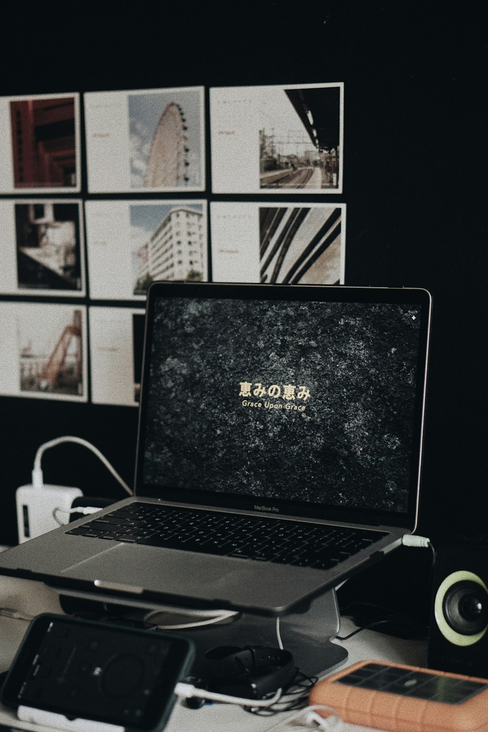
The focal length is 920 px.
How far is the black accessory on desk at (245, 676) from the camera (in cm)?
103.0
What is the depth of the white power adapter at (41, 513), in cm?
149.4
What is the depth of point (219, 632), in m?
1.16
